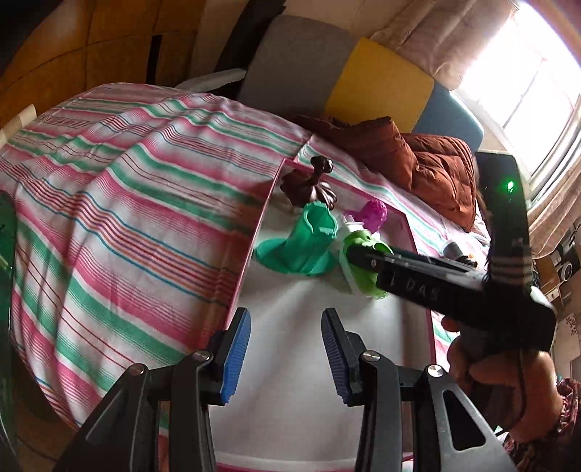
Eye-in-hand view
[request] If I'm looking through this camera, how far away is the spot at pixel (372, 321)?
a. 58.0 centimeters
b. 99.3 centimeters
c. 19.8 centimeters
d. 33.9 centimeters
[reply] c
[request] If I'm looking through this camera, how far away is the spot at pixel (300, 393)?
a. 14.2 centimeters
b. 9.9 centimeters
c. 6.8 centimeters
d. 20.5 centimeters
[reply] a
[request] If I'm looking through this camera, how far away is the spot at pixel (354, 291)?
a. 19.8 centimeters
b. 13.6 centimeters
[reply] a
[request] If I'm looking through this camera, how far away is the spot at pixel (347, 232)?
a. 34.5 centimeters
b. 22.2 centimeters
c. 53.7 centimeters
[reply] b
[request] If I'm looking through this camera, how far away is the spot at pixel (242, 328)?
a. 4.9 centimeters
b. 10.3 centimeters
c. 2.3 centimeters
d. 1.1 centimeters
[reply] b
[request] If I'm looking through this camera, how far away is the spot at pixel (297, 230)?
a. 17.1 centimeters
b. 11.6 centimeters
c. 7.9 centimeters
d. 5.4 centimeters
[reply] a
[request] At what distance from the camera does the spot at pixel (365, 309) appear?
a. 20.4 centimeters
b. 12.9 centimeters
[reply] a
